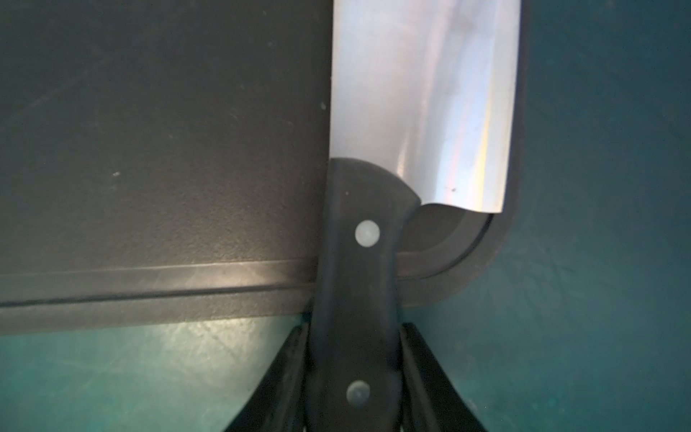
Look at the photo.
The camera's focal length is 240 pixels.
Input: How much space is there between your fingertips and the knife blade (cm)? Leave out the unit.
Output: 9.2
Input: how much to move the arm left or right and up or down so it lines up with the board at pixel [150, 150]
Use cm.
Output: left: 7.0 / up: 6.7
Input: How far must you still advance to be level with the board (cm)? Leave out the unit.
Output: 2.3
